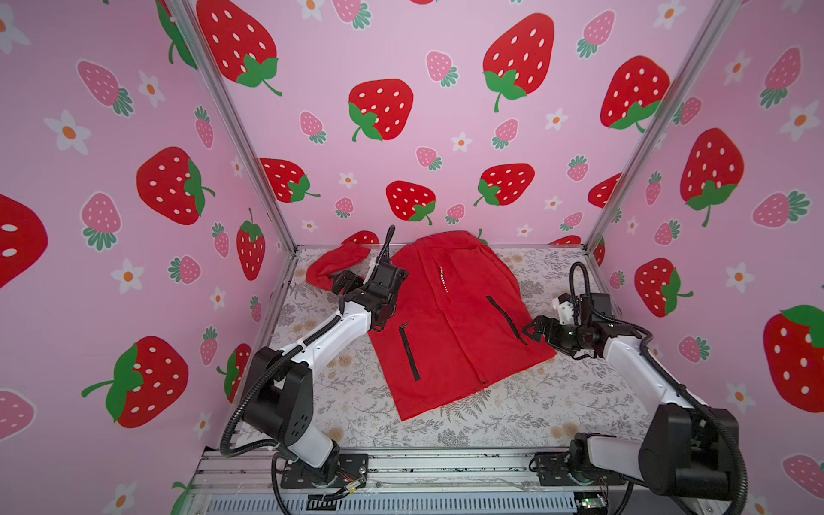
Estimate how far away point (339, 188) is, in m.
1.068
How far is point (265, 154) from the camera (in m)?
0.975
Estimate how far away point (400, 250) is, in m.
1.140
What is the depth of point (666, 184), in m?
0.903
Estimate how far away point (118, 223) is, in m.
0.562
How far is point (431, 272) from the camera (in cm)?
109.3
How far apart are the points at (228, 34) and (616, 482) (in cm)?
138.9
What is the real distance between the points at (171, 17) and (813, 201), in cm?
130.9
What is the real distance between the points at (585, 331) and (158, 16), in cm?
111.6
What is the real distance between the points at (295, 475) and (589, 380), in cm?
81.4
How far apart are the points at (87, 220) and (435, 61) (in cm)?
78.8
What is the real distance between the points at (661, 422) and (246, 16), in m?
1.116
